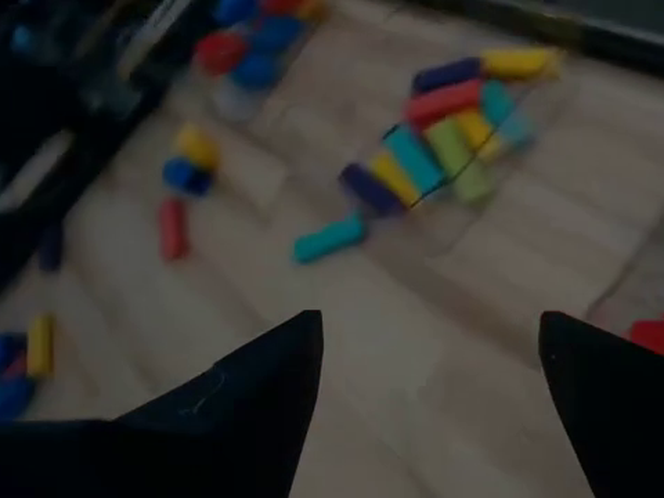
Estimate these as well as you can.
Query: In the wrist image, what vertical offset does the blue block located at (439, 76) have from the end effector's pointing axis? Use a full sentence.
Result: The TCP, moving up or down in the tool frame to center on the blue block located at (439, 76), needs to go 2.4 in up.
Query: In this image, is the long yellow-green plastic brick located at (464, 166) less than 5.4 in from the tips of the fingers? Write 1 for yes and 0 for no.
Result: 0
Query: hmm, the blue block located at (439, 76)... left of my hand or right? Use a full sentence.
Result: The side of the gripper that the blue block located at (439, 76) is on is the right.
